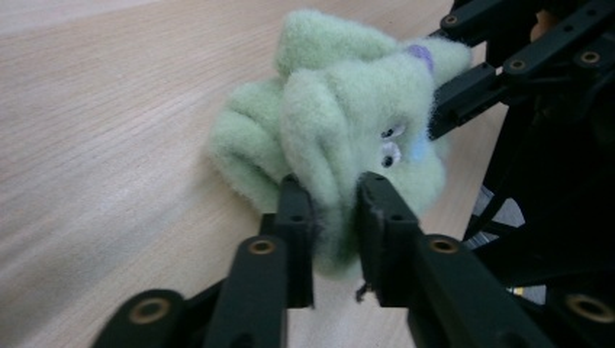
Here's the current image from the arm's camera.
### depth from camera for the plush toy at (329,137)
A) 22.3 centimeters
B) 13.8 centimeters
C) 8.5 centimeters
C)

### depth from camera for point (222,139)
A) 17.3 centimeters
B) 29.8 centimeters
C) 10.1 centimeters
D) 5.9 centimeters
C)

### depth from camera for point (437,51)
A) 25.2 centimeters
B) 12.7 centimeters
B)

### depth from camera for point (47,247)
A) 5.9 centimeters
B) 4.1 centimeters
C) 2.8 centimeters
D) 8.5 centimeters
D)

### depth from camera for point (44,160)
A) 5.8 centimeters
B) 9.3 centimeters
B)

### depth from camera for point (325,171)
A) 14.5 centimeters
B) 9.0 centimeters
B)

